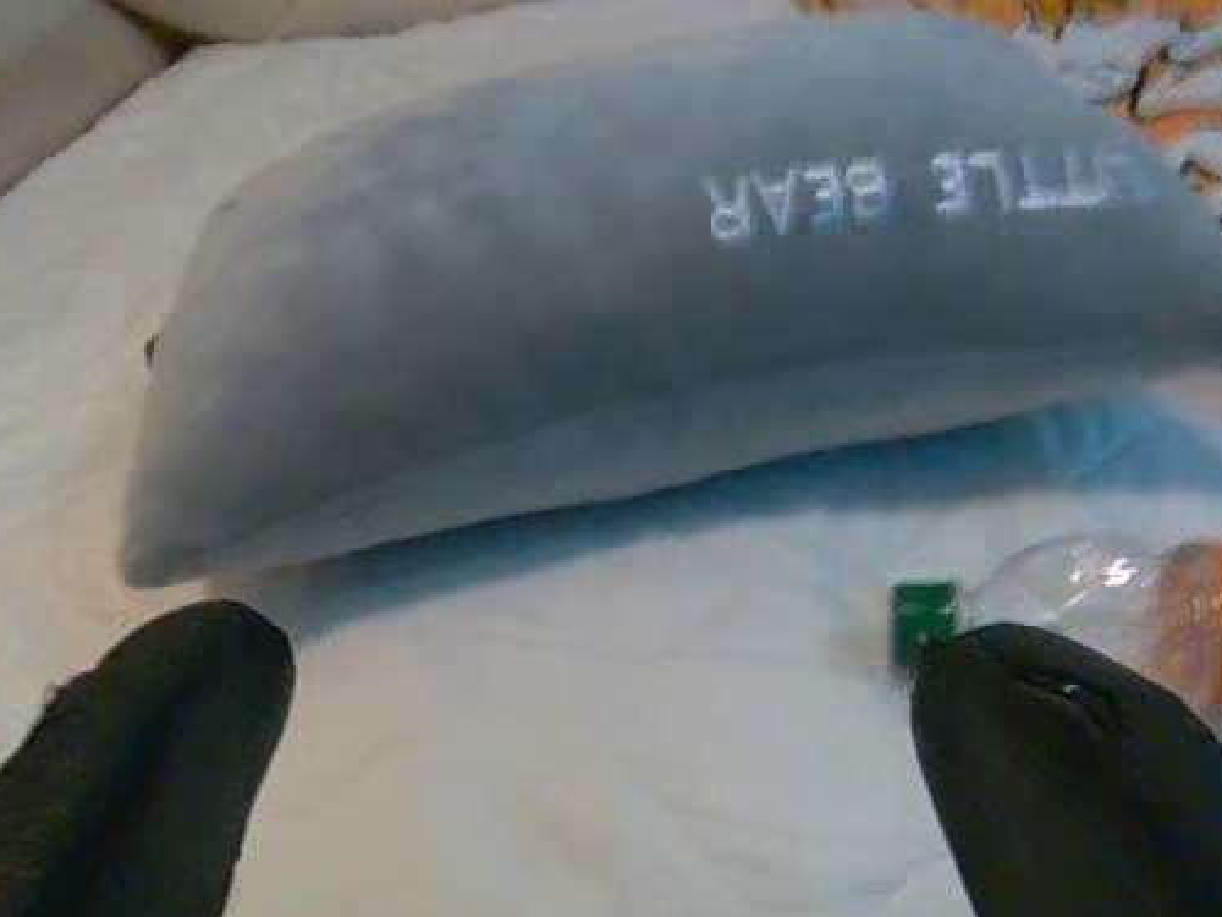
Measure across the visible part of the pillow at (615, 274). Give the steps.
Real size ≈ 36.5 cm
Endpoints: (152, 372), (1163, 159)
Size in pixels = √((1163 - 152)² + (372 - 159)²) = 1033 px
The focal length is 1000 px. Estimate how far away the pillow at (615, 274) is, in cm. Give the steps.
Depth = focal length · real size / size in pixels = 1000 · 36.5 / 1033 = 35.3 cm
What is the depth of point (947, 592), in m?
0.325
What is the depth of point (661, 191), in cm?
33.1
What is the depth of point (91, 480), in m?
0.497
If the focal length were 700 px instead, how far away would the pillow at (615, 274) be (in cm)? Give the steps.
Depth = focal length · real size / size in pixels = 700 · 36.5 / 1033 = 24.7 cm
